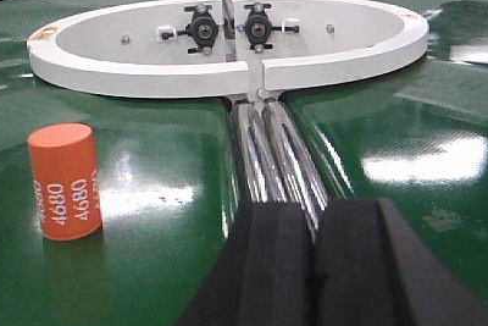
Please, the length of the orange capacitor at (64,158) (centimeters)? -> 8.7
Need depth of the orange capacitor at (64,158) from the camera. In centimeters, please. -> 43.8
